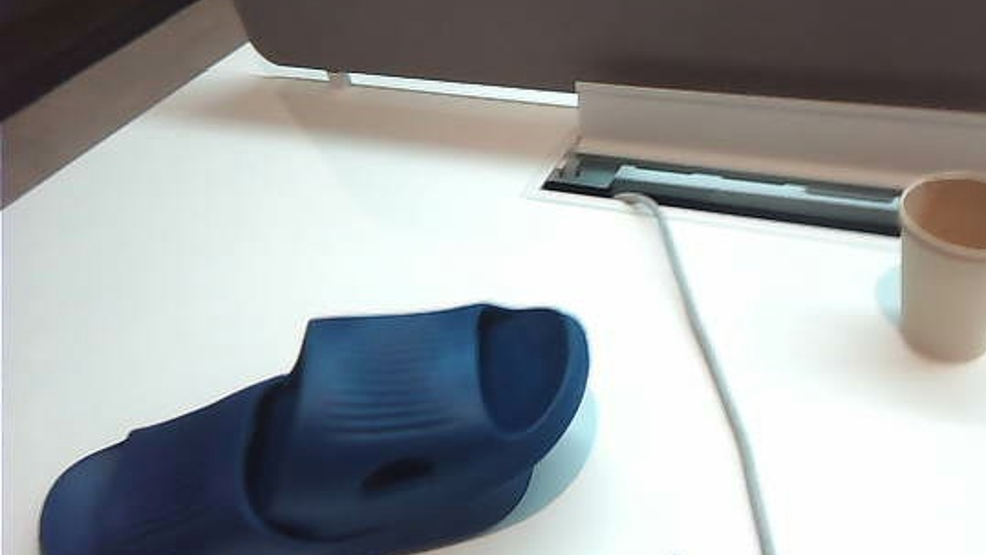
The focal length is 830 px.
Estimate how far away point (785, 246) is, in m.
0.63
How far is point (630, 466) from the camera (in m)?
0.49
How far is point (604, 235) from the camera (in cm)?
67.0
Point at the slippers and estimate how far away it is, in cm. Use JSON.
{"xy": [330, 438], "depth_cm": 40.6}
